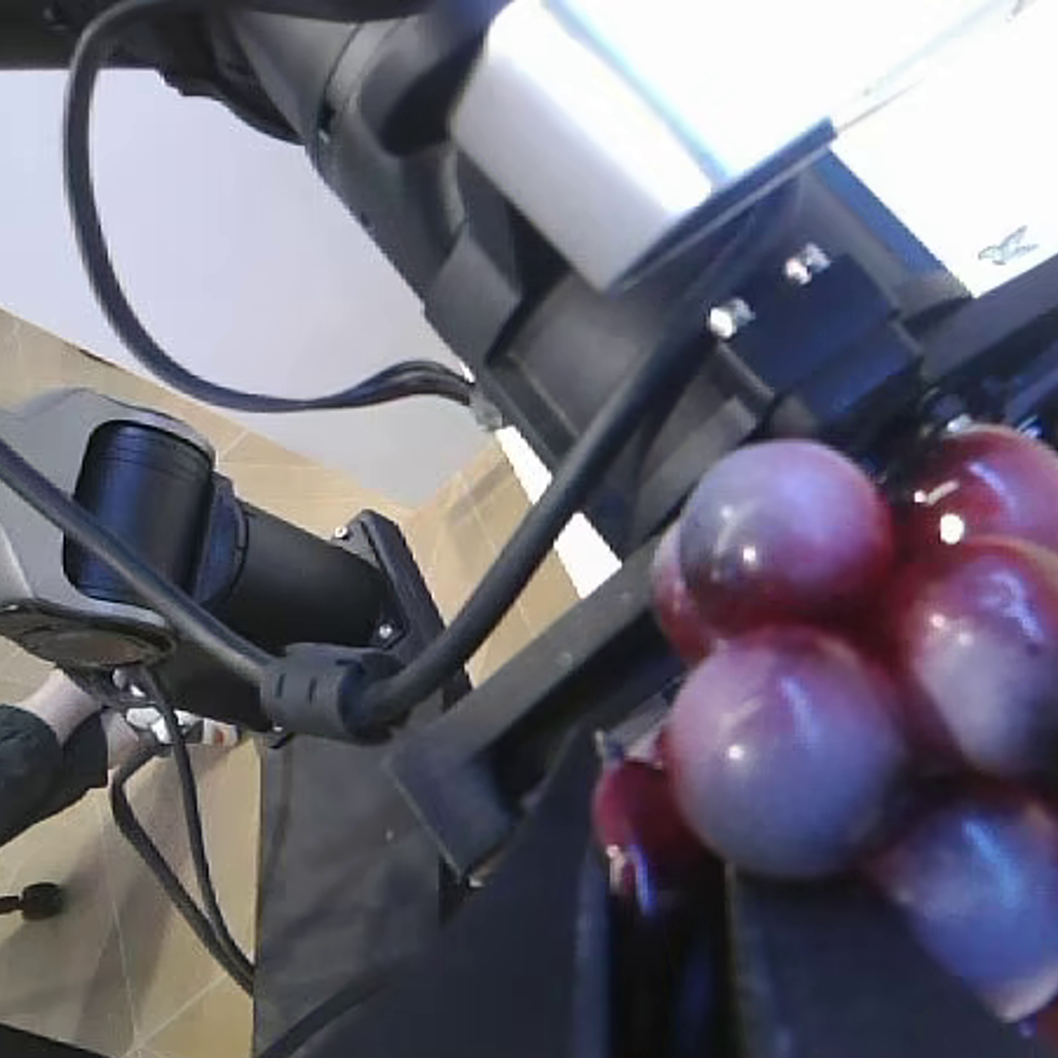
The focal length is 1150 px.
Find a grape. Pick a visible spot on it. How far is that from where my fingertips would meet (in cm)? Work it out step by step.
Where the fingertips would meet: at (655, 759), depth ≈ 12.1 cm
Grape: at (789, 761), depth ≈ 7.8 cm
Forward = object depth - fingertip depth = 7.8 - 12.1 = -4.3 cm
Right of the fingertips ≈ 0.9 cm
Down from the fingertips ≈ -0.9 cm
Total distance = √(forward² + right² + down²) = √((-4.3)² + 0.9² + (-0.9)²) = 4.5 cm
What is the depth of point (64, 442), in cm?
42.9
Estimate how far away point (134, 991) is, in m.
1.765
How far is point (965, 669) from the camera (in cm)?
8.1
